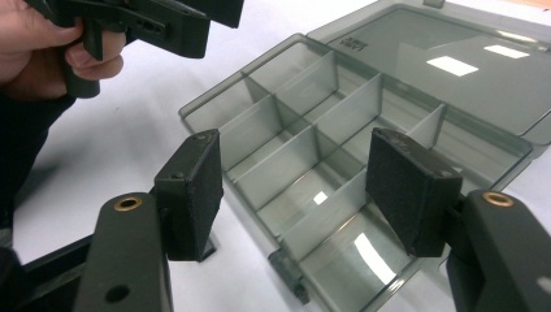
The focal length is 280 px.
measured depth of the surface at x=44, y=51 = 0.206 m.
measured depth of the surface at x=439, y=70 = 0.241 m.
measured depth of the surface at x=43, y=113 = 0.241 m.
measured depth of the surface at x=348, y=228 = 0.181 m.
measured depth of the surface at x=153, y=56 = 0.393 m.
